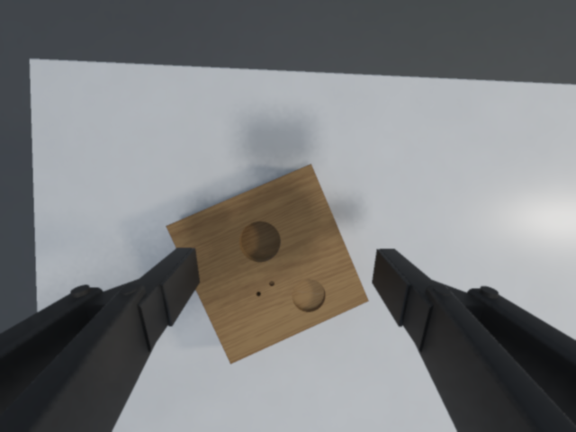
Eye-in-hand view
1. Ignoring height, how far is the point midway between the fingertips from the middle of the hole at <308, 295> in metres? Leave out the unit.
0.05
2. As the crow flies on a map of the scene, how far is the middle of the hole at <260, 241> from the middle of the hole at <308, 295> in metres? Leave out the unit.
0.06
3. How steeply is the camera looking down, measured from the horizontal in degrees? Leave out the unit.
86
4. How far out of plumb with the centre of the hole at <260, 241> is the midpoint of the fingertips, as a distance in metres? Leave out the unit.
0.02
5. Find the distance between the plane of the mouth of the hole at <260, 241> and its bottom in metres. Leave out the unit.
0.01
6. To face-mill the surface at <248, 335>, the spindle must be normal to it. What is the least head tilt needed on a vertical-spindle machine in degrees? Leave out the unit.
0
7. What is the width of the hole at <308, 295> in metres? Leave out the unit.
0.03
